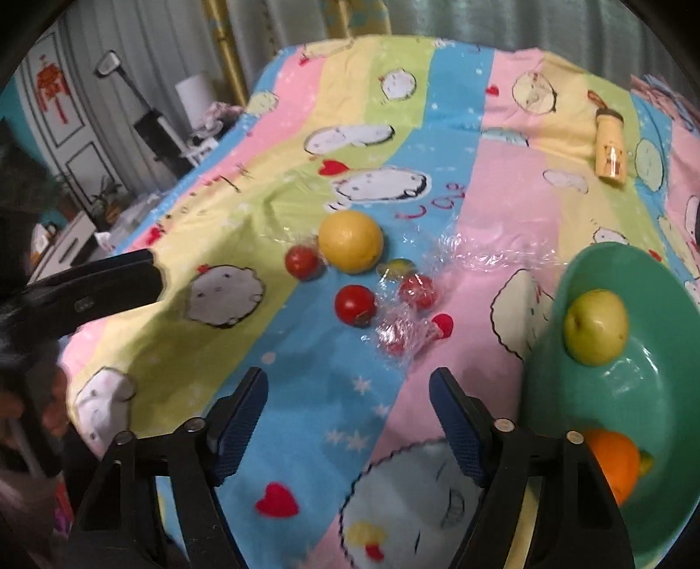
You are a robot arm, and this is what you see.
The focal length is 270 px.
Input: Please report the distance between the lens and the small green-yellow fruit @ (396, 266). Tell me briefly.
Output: Approximately 22 cm.
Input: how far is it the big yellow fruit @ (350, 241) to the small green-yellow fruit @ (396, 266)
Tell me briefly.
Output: Best guess: 4 cm.
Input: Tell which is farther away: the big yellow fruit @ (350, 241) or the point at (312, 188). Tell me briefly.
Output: The point at (312, 188) is more distant.
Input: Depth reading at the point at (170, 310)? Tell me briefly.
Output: The camera is 21 cm from the point at (170, 310).
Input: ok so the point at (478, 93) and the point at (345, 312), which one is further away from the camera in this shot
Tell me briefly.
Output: That would be the point at (478, 93).
